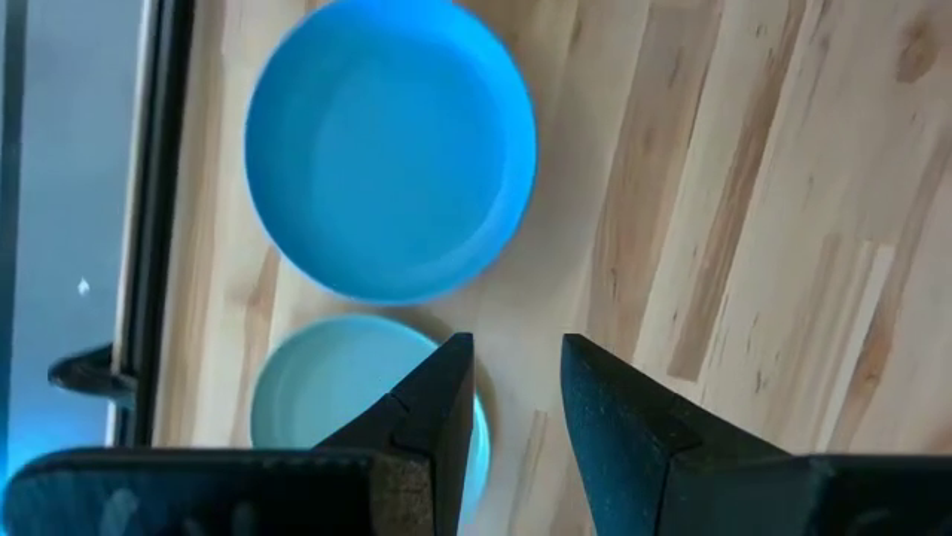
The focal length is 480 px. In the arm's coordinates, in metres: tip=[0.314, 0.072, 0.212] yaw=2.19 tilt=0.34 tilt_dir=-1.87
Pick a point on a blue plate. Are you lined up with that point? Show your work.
Blue plate: pixel (390, 149)
Spot straight below the gripper: (565, 272)
Offset right in the image ≈ -0.120 m
Offset up in the image ≈ 0.085 m
Image right, in the arm's axes = (cos(yaw), sin(yaw)) = (cos(2.19), sin(2.19)) = (-0.580, 0.814)
Image up, in the arm's axes = (-sin(yaw), cos(yaw)) = (-0.814, -0.580)
Move = offset right · image right + offset up · image up = -0.120 · (-0.580, 0.814) + 0.085 · (-0.814, -0.580) = (0.000, -0.147) m
New position = tip + move = (0.314, 0.072) + (0.000, -0.147) = (0.314, -0.075) m
Length of the move = √(0.000² + (-0.147)²) = 0.147 m
Lined up (within 0.02 m)? 0.147 ≥ 0.02, so no
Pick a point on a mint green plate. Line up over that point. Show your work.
Mint green plate: pixel (344, 393)
Spot straight below the gripper: (565, 272)
Offset right in the image ≈ -0.166 m
Offset up in the image ≈ -0.095 m
Image right, in the arm's axes = (cos(yaw), sin(yaw)) = (cos(2.19), sin(2.19)) = (-0.580, 0.814)
Image up, in the arm's axes = (-sin(yaw), cos(yaw)) = (-0.814, -0.580)
Move = offset right · image right + offset up · image up = -0.166 · (-0.580, 0.814) + (-0.095) · (-0.814, -0.580) = (0.174, -0.080) m
New position = tip + move = (0.314, 0.072) + (0.174, -0.080) = (0.488, -0.008) m
Length of the move = √(0.174² + (-0.080)²) = 0.192 m
Lined up already (within 0.02 m)? 0.192 ≥ 0.02, so no
